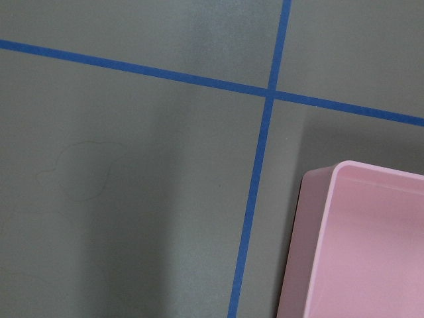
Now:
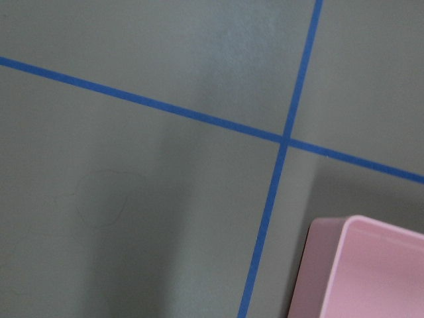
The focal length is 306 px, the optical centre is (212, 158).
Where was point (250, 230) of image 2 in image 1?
[240, 189]
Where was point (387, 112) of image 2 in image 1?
[378, 53]
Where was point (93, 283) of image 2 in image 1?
[87, 256]
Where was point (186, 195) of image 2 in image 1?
[172, 159]
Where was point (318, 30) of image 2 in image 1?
out of view
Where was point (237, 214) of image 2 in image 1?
[226, 175]
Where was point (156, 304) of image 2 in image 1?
[152, 270]
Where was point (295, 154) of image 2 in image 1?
[282, 106]
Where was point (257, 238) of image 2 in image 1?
[248, 196]
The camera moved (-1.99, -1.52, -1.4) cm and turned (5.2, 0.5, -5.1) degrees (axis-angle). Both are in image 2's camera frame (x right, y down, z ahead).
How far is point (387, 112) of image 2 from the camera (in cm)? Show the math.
Match in image 1: (378, 53)
Lens distortion: small
With the camera's turn undone = (378, 53) rotated by (-5.2, -0.5, 5.1) degrees = (378, 98)
Disparity in y = 98 − 112 = -14 px
Pixels from centre = 98 − 158 = -60 px
Depth = (focal length × move down − pixels from centre × move ahead) ÷ disparity = (306 × (-1.52) − (-60) × (-1.4)) ÷ (-14) = (-465.12 − 84) ÷ (-14) = -549.12 ÷ (-14) = 39.2 cm
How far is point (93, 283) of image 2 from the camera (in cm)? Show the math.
Match in image 1: (87, 256)
Lens distortion: small
With the camera's turn undone = (87, 256) rotated by (-5.2, -0.5, 5.1) degrees = (70, 276)
Disparity in x = 70 − 93 = -23 px
Pixels from centre = 70 − 212 = -142 px
Depth = (focal length × move right − pixels from centre × move ahead) ÷ disparity = (306 × (-1.99) − (-142) × (-1.4)) ÷ (-23) = (-608.94 − 198.8) ÷ (-23) = -807.74 ÷ (-23) = 35.1 cm
